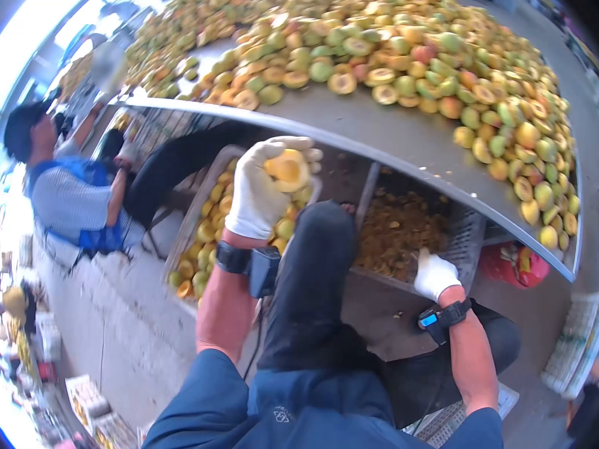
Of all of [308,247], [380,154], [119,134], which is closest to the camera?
[308,247]

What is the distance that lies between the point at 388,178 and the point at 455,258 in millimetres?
382

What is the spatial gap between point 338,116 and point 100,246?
0.88 metres

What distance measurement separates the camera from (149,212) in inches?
26.00

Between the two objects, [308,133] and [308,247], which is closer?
[308,247]

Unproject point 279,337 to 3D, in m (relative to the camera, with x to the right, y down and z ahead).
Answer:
(-0.036, 0.209, 0.390)

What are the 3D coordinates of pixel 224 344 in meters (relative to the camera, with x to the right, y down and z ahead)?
(-0.109, 0.175, 0.290)

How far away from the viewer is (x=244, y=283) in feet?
1.01

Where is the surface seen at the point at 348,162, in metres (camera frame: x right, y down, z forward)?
(0.186, -0.235, 0.838)

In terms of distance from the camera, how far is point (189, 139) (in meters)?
0.70

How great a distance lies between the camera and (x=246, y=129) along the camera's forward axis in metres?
0.89

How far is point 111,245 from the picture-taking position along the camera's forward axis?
0.64 m

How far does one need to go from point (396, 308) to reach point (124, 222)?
3.335 ft

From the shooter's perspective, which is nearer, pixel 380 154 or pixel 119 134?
pixel 380 154

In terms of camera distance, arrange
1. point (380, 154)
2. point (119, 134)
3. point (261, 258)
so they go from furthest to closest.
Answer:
point (119, 134), point (380, 154), point (261, 258)

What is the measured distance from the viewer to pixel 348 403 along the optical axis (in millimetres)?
305

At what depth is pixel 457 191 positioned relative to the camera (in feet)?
1.19

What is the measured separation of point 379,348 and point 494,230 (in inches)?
21.47

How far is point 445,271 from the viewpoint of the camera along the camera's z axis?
370 mm

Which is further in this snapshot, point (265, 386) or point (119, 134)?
point (119, 134)

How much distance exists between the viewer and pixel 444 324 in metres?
0.32

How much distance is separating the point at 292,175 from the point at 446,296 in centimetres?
33.3

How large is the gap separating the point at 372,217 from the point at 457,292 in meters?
0.47
